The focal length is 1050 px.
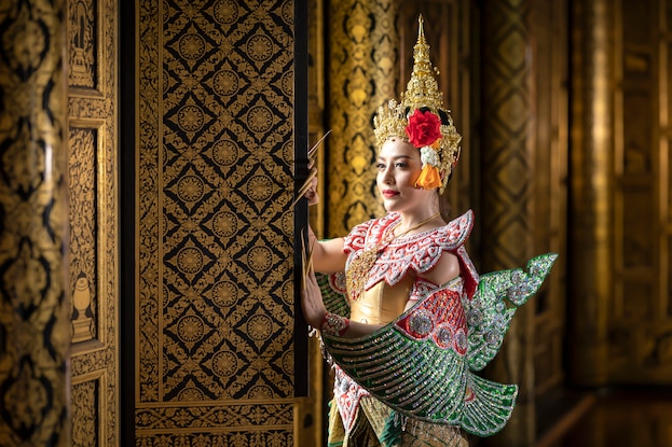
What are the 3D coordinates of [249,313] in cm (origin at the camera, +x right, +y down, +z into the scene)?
(-26, 27, 315)

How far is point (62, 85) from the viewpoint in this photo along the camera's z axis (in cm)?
230

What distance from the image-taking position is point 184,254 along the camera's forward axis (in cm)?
316

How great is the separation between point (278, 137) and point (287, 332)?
23.1 inches

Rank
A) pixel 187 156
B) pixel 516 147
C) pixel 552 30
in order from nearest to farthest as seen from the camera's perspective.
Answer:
pixel 187 156 → pixel 516 147 → pixel 552 30

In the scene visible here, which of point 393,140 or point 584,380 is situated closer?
point 393,140

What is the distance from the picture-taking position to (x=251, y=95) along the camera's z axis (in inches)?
123

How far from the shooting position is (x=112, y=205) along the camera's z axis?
3148 millimetres

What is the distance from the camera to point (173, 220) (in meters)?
3.15

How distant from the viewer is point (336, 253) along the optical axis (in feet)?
11.0

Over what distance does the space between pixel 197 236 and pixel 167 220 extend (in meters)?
0.10

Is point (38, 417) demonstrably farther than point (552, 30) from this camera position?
No

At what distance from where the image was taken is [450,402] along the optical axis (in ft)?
10.1

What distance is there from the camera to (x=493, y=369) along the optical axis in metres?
5.35

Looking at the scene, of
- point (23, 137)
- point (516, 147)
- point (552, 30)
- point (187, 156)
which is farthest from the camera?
point (552, 30)

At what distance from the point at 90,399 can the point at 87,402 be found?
0.06 feet

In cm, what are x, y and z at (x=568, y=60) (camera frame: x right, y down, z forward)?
(162, -113, 728)

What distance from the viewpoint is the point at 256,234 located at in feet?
10.3

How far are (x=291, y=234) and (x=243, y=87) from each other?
46 cm

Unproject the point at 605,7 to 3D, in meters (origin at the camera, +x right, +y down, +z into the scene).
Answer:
(1.85, -1.49, 7.19)

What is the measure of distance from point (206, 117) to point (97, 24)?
42 cm

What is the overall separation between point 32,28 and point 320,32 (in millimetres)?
2393
